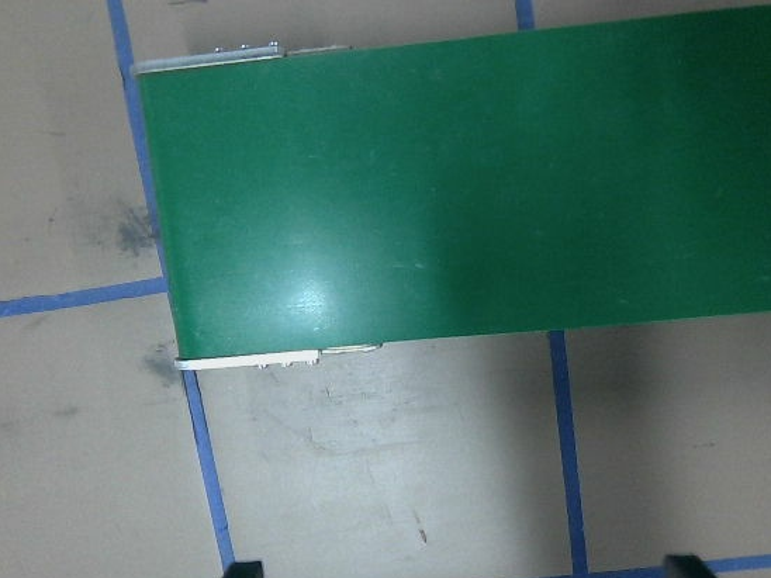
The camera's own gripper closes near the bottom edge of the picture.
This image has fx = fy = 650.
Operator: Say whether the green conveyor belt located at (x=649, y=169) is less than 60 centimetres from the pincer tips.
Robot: Yep
